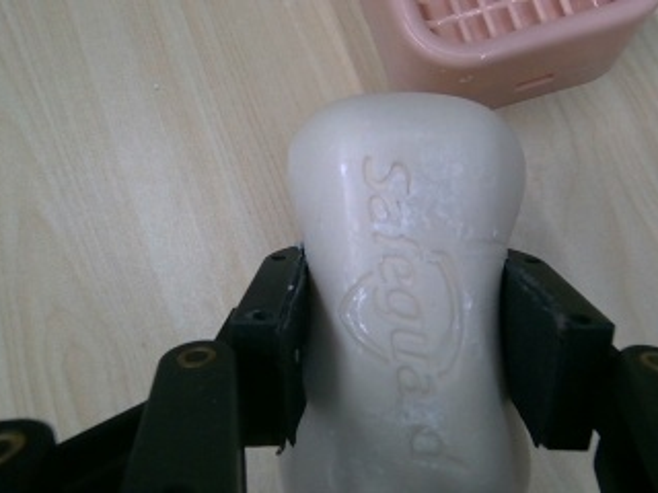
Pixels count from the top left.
Tell me the distance from the viewpoint to the dish at (x=506, y=40).
126 millimetres
Tell me the distance from the viewpoint to pixel (x=449, y=266).
77 millimetres
Tell me the distance from the viewpoint to pixel (x=206, y=350).
69 millimetres
Tell me the distance from the viewpoint to pixel (x=9, y=42).
178 millimetres
Tell me the distance from the viewpoint to pixel (x=155, y=302).
156 millimetres
